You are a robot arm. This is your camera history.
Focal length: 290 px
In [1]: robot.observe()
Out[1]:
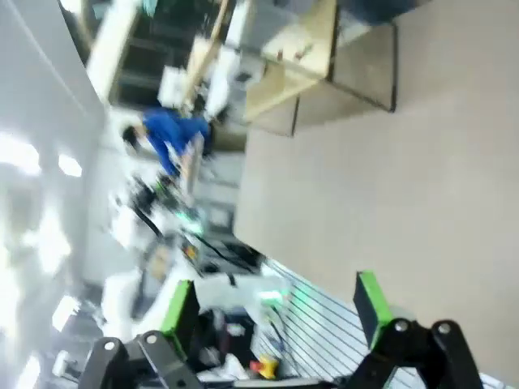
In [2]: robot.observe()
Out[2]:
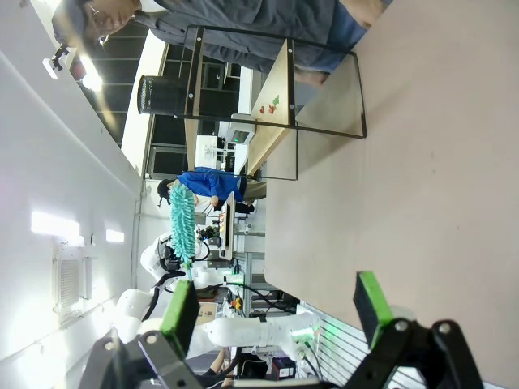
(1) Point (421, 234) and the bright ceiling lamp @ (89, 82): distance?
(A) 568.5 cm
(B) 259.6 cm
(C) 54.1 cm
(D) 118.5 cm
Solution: (A) 568.5 cm
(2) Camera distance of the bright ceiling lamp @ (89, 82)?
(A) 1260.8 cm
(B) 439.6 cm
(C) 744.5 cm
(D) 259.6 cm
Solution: (B) 439.6 cm
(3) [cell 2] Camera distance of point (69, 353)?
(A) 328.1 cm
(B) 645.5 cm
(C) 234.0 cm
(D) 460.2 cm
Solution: (C) 234.0 cm
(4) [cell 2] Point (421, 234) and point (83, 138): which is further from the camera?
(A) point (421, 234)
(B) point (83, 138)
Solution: (B) point (83, 138)
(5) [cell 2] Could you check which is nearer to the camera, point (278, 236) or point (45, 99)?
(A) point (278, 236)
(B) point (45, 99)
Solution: (A) point (278, 236)
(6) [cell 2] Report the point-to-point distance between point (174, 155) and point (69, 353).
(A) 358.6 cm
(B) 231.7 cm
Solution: (A) 358.6 cm
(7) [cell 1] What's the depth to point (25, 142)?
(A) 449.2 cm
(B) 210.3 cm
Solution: (B) 210.3 cm
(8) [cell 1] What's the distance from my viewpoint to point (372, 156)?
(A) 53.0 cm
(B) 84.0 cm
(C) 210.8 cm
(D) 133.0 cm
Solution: (A) 53.0 cm
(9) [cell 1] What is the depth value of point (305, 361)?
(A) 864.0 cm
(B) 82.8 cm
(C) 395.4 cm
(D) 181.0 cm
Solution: (B) 82.8 cm
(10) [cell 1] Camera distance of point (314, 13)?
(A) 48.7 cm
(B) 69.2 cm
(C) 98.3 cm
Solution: (A) 48.7 cm
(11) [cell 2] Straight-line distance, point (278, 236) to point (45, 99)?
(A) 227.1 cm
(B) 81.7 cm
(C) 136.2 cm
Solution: (A) 227.1 cm
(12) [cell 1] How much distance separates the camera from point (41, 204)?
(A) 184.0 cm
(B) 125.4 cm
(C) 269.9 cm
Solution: (C) 269.9 cm
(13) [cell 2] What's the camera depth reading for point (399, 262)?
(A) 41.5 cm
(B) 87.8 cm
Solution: (A) 41.5 cm
